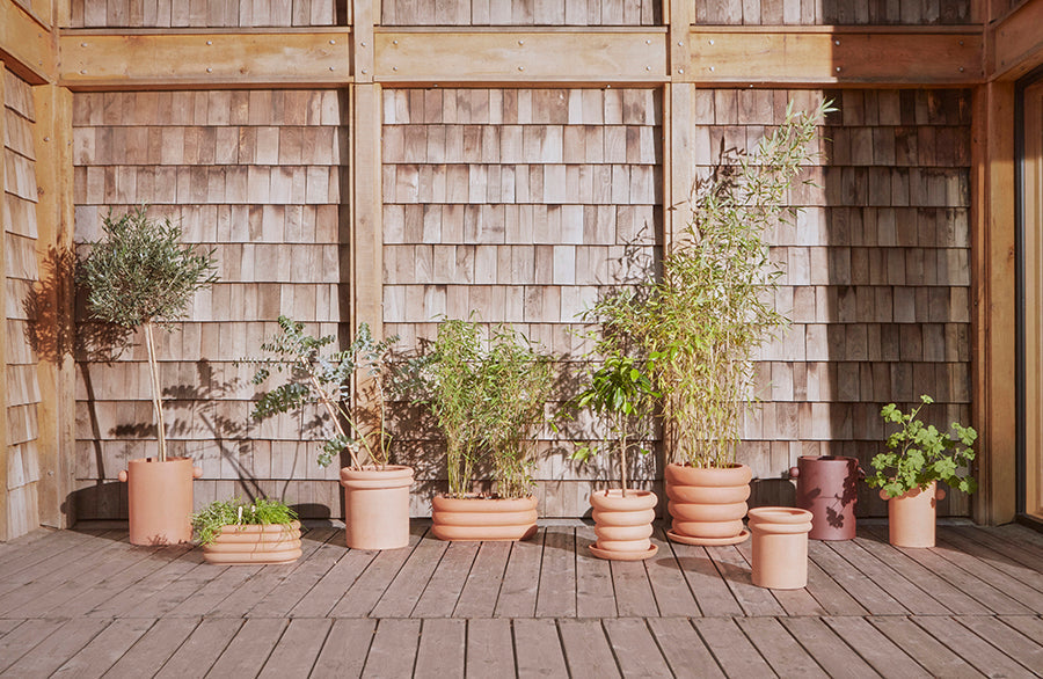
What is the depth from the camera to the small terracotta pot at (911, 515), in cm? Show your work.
Opposite edges: (931, 482), (930, 548)
Actual size across the line of sight ≈ 29.5 cm
Size in pixels = √((931 − 930)² + (548 − 482)²) = 66 px
Focal length ≈ 920 px
Distance from the camera = focal length × actual size ÷ size in pixels = 920 × 29.5 ÷ 66 = 411.2 cm
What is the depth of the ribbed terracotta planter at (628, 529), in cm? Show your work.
Opposite edges: (622, 489), (622, 560)
Actual size across the line of sight ≈ 30.2 cm
Size in pixels = 560 − 489 = 71 px
Distance from the camera = focal length × actual size ÷ size in pixels = 920 × 30.2 ÷ 71 = 391.3 cm
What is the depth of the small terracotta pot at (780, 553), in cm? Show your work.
Opposite edges: (780, 506), (780, 589)
Actual size across the line of sight ≈ 30.9 cm
Size in pixels = 589 − 506 = 83 px
Distance from the camera = focal length × actual size ÷ size in pixels = 920 × 30.9 ÷ 83 = 342.5 cm
